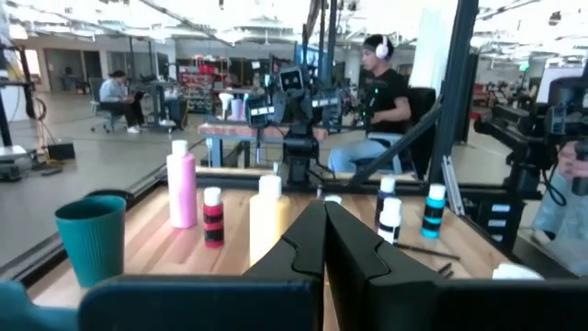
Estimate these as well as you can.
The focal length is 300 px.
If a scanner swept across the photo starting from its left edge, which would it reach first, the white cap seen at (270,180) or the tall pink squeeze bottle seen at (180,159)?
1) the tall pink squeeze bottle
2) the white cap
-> 1) the tall pink squeeze bottle
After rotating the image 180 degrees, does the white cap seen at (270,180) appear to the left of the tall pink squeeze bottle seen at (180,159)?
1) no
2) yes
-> 2) yes
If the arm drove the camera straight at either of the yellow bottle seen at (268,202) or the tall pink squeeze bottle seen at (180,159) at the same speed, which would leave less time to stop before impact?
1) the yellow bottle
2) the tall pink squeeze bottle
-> 1) the yellow bottle
